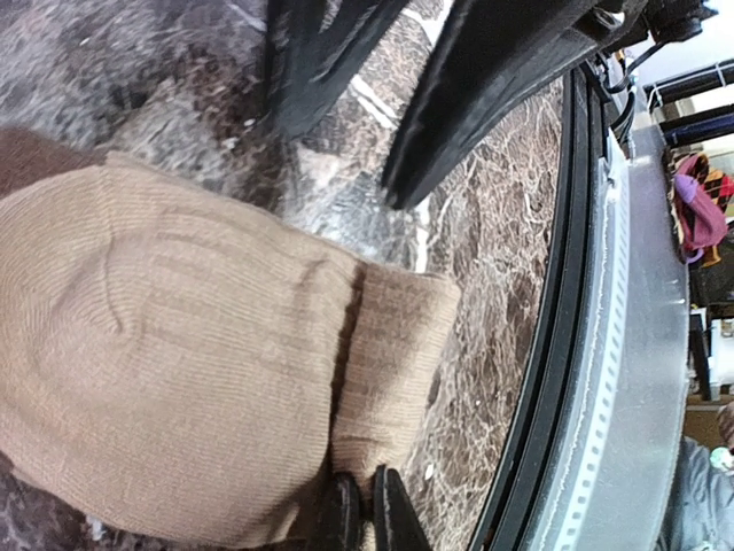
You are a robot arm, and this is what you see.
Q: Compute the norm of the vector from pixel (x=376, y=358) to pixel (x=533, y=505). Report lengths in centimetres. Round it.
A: 14 centimetres
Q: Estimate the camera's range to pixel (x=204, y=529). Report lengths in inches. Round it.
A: 3 inches
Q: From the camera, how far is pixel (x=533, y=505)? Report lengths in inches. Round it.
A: 6 inches
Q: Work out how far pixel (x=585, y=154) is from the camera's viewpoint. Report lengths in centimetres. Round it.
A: 25 centimetres
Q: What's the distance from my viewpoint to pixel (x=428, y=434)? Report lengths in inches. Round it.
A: 5 inches
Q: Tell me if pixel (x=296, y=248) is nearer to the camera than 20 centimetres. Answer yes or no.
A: yes
